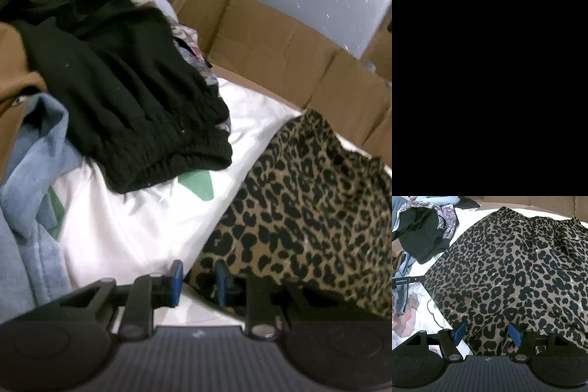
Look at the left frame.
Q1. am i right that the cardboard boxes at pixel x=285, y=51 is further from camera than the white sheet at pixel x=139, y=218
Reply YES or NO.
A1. YES

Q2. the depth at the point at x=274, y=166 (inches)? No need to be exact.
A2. 10

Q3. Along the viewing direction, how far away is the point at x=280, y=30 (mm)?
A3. 420

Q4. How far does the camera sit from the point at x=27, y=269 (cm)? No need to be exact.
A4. 10

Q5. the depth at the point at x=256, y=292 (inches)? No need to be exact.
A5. 3

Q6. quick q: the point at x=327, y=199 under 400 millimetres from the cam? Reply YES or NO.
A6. YES

